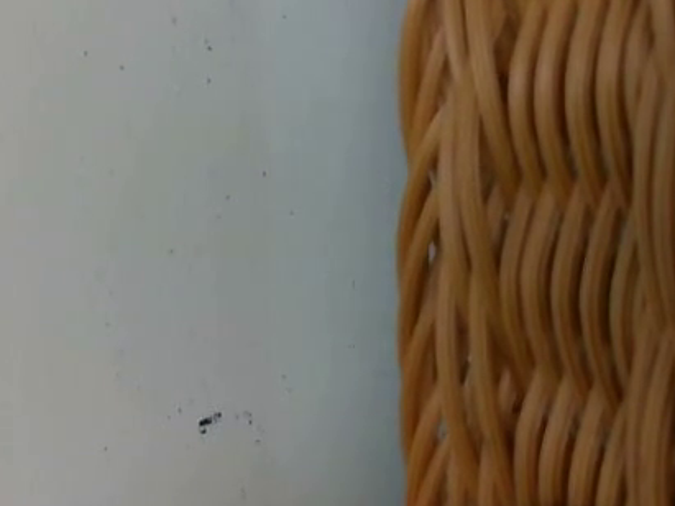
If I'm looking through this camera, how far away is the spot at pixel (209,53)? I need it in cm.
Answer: 23.5 cm
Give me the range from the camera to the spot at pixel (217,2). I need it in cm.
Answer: 23.5 cm
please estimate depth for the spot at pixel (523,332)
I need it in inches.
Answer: 5.5 in
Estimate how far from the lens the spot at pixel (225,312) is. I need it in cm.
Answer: 24.3 cm
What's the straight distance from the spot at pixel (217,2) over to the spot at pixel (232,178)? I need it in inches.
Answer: 1.6 in
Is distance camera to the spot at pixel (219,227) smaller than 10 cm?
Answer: nope
